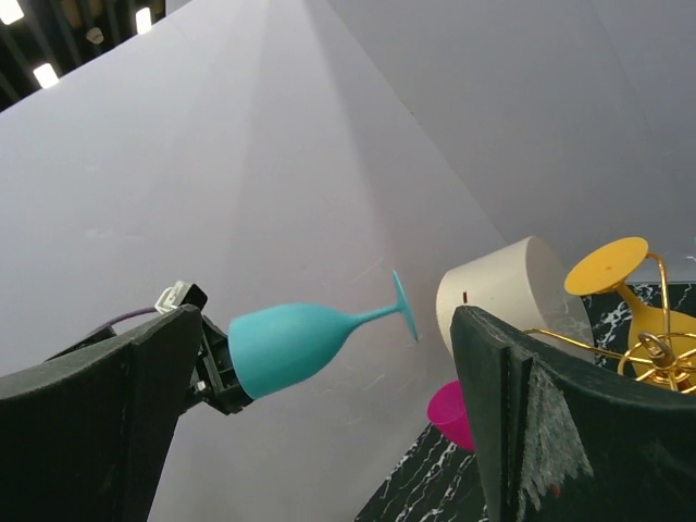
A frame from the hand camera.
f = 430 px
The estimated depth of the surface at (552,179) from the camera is 33 in.
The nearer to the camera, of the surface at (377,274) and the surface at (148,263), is the surface at (148,263).
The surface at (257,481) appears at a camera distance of 31 in.
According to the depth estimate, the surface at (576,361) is 4 in from the camera.
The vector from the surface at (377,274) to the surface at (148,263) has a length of 17 in.
